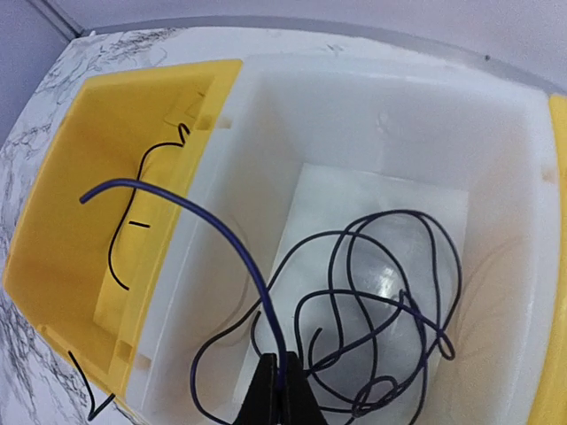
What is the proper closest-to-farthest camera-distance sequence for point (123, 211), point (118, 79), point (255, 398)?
1. point (255, 398)
2. point (118, 79)
3. point (123, 211)

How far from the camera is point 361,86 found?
0.337 feet

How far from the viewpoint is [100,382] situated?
0.383 ft

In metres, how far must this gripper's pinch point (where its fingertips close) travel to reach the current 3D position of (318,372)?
0.060

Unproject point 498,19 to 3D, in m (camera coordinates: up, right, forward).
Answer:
(0.136, 0.158, 0.147)

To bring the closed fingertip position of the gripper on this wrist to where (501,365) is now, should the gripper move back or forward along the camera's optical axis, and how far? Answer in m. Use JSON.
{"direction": "back", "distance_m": 0.026}

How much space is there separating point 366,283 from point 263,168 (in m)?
0.077

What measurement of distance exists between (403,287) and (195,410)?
113mm

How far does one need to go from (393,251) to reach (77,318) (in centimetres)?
21.2

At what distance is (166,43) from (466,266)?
0.329m

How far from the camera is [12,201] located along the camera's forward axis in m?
0.285

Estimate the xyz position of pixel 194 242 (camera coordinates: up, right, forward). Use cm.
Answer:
(-1.0, -2.7, 9.6)

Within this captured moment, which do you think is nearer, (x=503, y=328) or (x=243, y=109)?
(x=503, y=328)

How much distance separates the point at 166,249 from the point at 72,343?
0.360 ft

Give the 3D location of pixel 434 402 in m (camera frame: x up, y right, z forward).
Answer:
(-0.093, 0.077, 0.114)

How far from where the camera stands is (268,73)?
11.3 centimetres

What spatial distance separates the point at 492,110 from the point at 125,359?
157 mm

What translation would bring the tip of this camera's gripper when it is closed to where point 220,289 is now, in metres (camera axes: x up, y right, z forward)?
(0.021, -0.023, 0.022)

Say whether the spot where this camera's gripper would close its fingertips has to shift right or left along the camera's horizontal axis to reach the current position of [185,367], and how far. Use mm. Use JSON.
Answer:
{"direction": "left", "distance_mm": 35}

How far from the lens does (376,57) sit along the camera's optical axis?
19.5cm

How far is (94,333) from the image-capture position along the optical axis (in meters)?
0.168

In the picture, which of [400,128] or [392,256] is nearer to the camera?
[400,128]

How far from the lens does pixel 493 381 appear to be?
0.224 feet

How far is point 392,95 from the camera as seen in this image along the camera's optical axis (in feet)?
0.334

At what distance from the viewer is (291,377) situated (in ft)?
0.244

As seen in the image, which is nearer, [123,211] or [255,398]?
[255,398]

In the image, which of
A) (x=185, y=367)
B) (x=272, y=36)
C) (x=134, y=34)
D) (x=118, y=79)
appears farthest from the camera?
(x=134, y=34)
